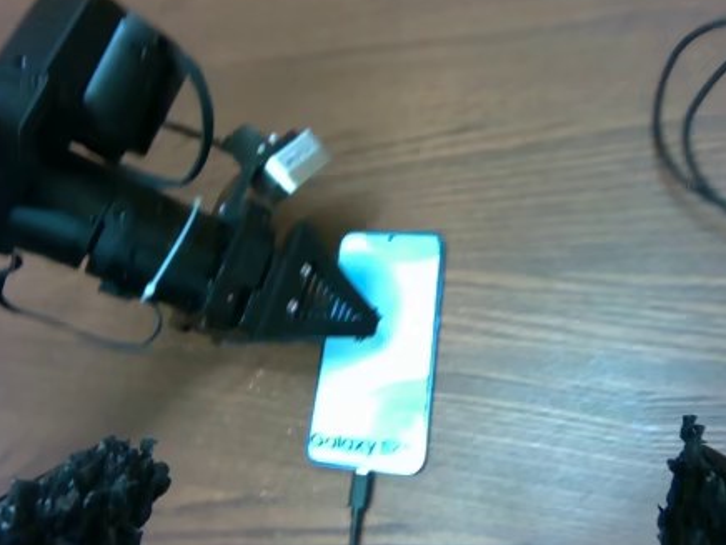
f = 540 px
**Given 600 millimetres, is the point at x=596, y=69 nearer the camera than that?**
yes

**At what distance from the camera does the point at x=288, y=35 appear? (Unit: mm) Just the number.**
520

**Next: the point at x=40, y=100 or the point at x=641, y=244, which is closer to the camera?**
point at x=40, y=100

